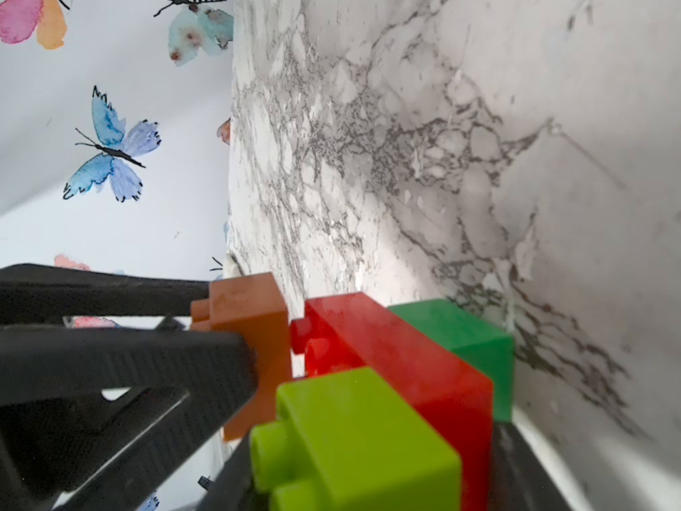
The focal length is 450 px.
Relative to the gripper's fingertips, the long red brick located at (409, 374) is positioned 7 mm to the right, 18 mm up and 3 mm forward.
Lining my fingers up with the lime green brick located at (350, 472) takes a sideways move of 3 mm to the left.
